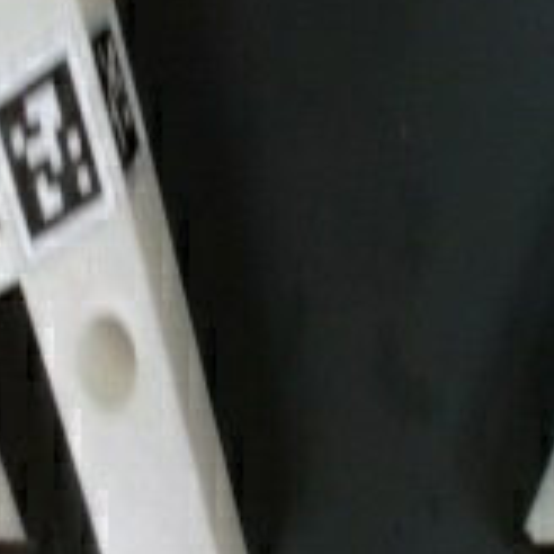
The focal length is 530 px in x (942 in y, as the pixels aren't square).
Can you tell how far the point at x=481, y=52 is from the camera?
15.5 centimeters.
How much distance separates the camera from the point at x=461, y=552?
18.6 centimeters.
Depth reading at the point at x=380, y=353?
17.2 centimeters.
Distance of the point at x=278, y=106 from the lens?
15.6 centimeters.
